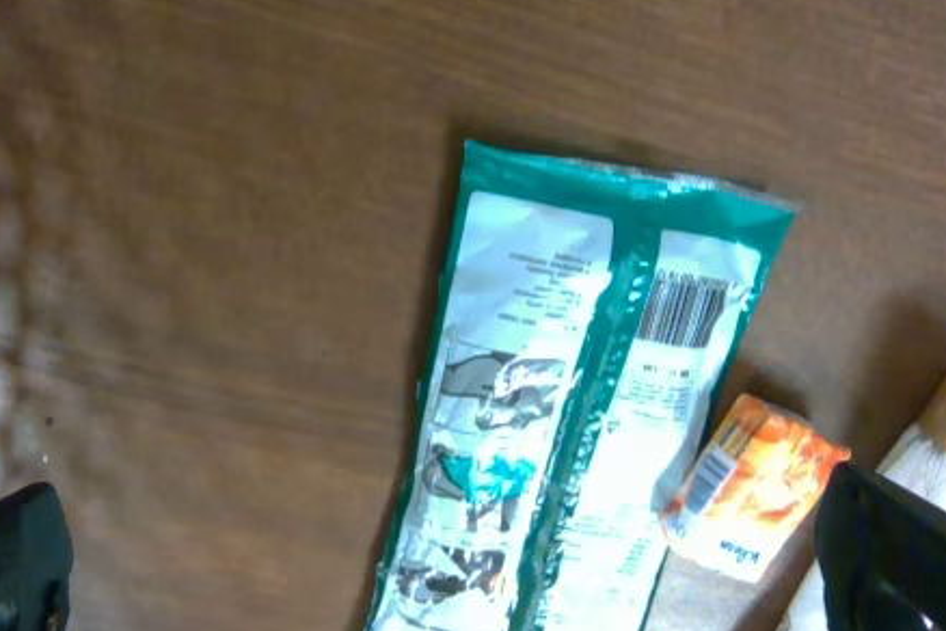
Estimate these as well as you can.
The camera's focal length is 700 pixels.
How far past the fingertips, in the pointing direction, is the orange packet near column 763, row 465?
15.9 centimeters

How far forward is the barcode near column 687, row 301, measured from the fingertips along where the gripper points?
18.5 centimeters

Give the along-axis distance from the fingertip plane to the green-and-white plastic packet near column 610, row 258.
18.5 centimeters

sideways move needed to align with the orange packet near column 763, row 465?
right: 14.1 centimeters

Is my end effector aligned on the green-and-white plastic packet near column 610, row 258 inside 3.6 centimeters?
nope

